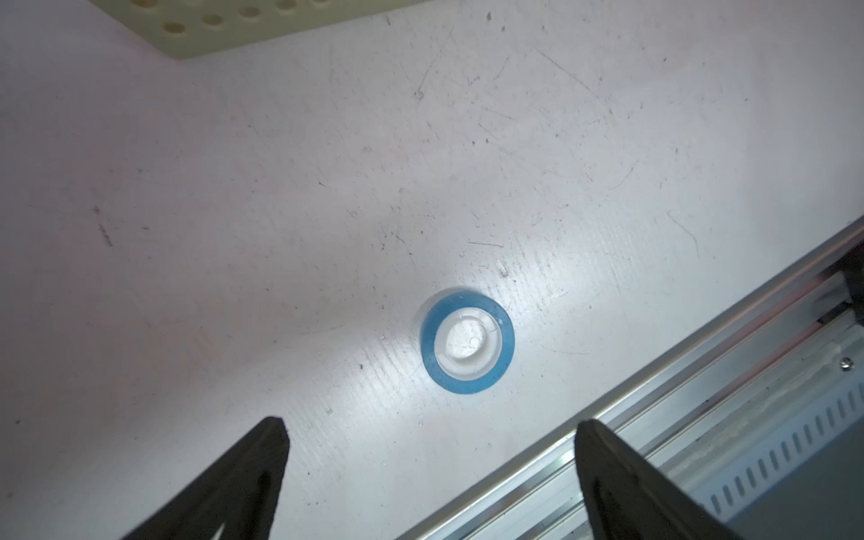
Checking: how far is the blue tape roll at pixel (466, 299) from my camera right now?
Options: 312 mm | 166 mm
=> 166 mm
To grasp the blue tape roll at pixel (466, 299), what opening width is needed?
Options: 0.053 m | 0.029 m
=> 0.053 m
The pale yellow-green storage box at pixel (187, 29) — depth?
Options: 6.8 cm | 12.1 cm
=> 12.1 cm
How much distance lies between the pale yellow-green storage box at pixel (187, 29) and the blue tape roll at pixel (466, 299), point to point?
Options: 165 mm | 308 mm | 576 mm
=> 165 mm
